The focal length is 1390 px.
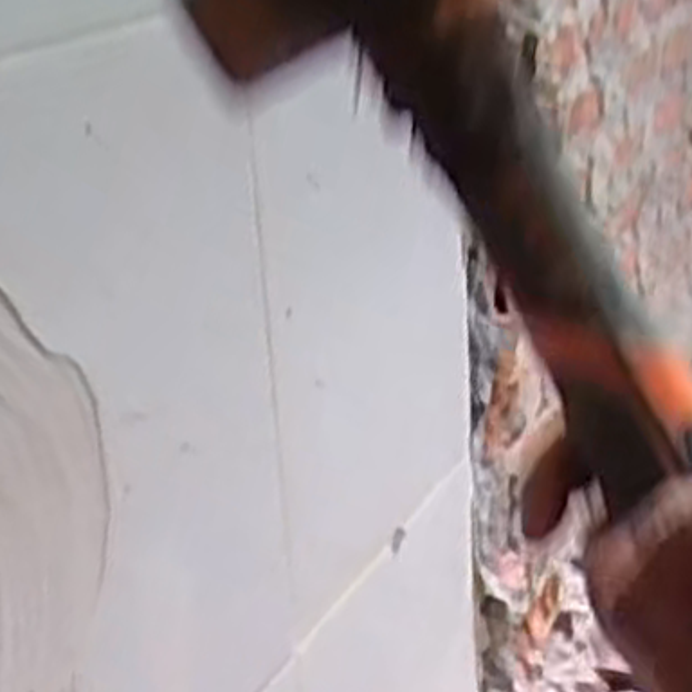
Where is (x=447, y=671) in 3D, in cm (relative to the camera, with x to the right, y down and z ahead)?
(7.2, 23.1, 98.1)

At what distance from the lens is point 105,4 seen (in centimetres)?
51.2

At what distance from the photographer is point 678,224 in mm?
1918

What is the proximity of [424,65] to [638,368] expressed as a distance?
0.086m

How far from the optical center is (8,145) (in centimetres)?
47.7

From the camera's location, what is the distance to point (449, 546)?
3.141ft

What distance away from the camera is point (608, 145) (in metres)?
1.541

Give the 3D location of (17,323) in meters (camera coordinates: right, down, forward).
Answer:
(-0.114, -0.008, 0.485)

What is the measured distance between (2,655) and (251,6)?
27.8 cm

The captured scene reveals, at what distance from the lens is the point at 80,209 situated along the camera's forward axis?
51.4 cm

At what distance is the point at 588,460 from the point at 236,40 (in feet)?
0.431

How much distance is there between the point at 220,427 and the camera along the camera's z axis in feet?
2.011

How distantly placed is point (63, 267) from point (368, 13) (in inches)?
8.79

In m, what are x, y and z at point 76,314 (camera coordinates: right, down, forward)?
(-0.100, -0.012, 0.516)

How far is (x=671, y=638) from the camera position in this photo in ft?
1.037

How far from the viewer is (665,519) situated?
30.9 centimetres

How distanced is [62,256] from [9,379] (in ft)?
0.164

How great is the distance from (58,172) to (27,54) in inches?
1.71
